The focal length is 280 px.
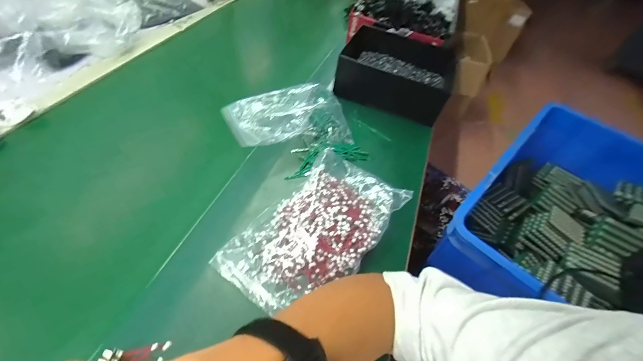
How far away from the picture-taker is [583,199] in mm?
709

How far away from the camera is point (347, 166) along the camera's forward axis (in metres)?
0.46

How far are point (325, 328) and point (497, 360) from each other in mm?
132

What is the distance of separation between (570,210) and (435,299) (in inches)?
28.18

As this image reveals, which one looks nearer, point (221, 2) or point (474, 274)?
point (474, 274)

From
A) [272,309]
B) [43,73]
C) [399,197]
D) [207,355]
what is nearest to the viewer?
[207,355]

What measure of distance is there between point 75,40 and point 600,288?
3.781 ft

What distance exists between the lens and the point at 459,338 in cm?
21.7

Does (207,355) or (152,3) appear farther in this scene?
(152,3)

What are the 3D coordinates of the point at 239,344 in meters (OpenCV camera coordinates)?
(-0.051, 0.102, 0.172)

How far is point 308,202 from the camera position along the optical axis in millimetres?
380

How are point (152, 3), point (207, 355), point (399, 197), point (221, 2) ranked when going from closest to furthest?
1. point (207, 355)
2. point (399, 197)
3. point (152, 3)
4. point (221, 2)

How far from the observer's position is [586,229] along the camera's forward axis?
640 millimetres

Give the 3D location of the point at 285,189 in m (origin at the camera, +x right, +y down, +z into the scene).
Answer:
(-0.058, 0.015, 0.448)

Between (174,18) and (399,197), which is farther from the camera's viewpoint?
(174,18)

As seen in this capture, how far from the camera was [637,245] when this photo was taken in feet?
1.97

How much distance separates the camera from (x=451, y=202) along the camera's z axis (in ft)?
3.03

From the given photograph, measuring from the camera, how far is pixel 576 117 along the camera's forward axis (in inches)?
30.54

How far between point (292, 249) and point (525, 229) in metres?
0.59

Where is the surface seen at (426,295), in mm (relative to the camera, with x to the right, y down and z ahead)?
(96, 105, 253)

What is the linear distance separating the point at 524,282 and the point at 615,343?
303mm

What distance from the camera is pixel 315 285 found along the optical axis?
0.35m

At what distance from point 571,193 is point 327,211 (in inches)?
29.33
